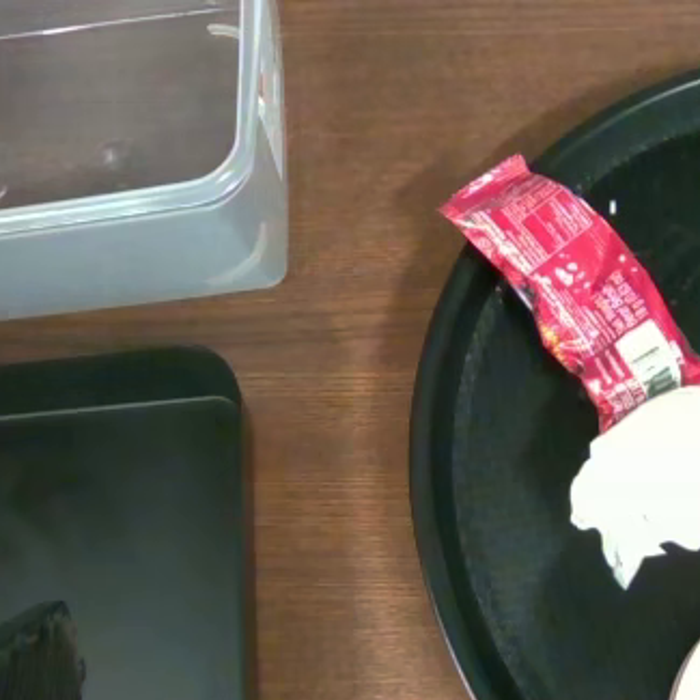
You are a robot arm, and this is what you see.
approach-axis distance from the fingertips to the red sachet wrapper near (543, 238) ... 203 millimeters.
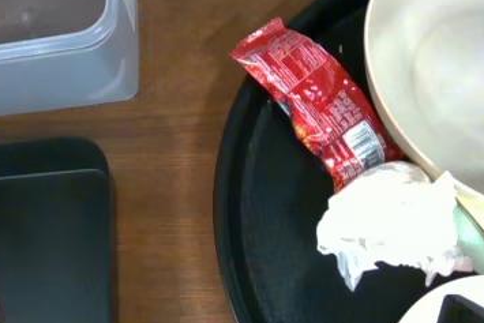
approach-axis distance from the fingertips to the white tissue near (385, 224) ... 137 millimeters.
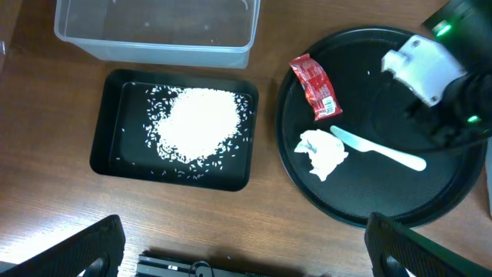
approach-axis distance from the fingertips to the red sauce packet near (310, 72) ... 366 millimeters.
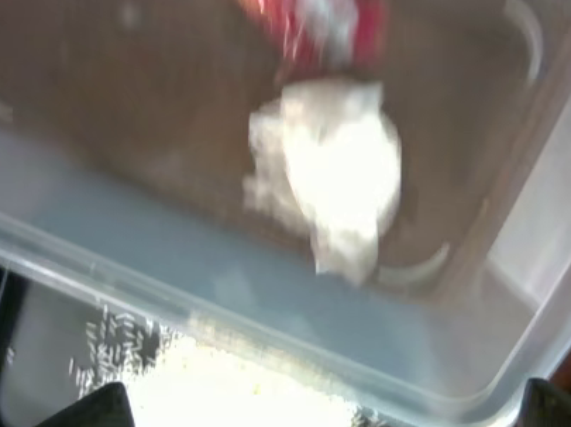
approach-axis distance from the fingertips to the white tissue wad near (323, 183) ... 139 millimeters.
